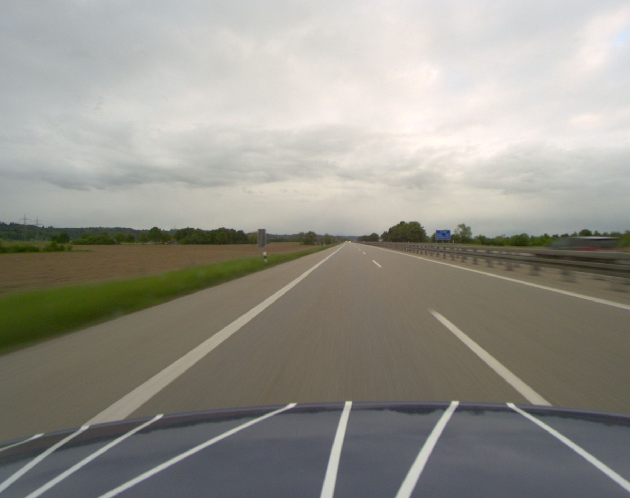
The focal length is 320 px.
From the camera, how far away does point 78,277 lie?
93.2 ft

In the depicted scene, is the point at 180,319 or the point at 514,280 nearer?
the point at 180,319

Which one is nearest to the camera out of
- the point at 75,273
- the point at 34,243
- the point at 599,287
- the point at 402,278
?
the point at 599,287

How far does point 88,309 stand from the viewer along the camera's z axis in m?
7.51

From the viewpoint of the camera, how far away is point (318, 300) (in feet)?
29.6

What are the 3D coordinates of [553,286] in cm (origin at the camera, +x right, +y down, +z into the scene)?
(748, 117, 907)

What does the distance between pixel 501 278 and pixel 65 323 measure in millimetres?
12684

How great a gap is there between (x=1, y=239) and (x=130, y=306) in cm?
9880

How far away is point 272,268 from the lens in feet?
68.4

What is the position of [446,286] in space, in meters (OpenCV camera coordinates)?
(4.37, 1.25, 9.98)

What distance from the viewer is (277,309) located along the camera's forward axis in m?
8.10

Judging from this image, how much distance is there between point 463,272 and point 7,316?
46.9 ft

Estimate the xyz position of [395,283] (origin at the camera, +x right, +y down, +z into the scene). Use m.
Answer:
(2.97, 1.26, 11.19)

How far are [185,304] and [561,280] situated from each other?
42.4 ft

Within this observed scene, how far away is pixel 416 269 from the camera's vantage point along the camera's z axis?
1611 centimetres

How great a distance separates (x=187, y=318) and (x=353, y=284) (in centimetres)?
615

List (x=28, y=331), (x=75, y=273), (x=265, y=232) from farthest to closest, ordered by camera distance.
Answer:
(x=75, y=273)
(x=265, y=232)
(x=28, y=331)

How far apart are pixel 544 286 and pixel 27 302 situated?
1369 centimetres

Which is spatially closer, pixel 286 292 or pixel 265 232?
pixel 286 292

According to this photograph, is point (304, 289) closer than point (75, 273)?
Yes

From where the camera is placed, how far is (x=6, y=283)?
24.7 m

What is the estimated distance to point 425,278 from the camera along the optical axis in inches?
481

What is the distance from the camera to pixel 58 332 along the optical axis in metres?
6.61
